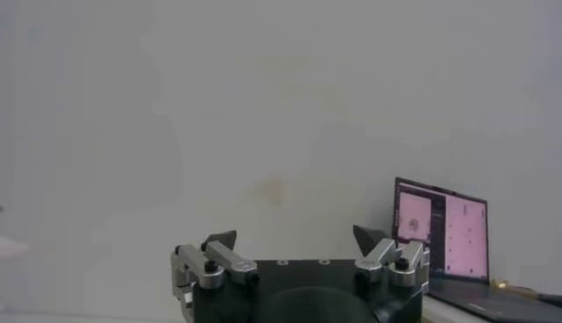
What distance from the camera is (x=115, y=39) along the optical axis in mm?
656

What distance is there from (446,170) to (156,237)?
85.3cm

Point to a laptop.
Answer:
[441,241]

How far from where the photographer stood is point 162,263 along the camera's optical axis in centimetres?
63.4

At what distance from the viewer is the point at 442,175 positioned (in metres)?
0.900

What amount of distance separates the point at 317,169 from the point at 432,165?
39.2cm

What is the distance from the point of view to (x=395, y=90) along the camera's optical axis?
34.38 inches

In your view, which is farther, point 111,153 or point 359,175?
point 359,175

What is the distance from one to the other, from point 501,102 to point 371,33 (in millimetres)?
558

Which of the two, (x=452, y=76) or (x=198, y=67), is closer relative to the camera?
(x=198, y=67)

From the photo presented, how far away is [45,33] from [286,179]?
0.630m

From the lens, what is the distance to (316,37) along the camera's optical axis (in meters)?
0.807

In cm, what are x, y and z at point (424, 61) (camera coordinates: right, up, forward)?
(45.3, 33.6, 92.0)

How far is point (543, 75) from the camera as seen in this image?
1.098 m

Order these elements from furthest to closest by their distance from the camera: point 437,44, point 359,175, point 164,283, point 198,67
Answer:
1. point 437,44
2. point 359,175
3. point 198,67
4. point 164,283

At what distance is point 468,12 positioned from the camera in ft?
3.290

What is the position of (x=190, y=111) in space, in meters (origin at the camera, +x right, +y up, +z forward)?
(-0.219, 0.133, 0.686)

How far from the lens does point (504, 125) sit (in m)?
1.007
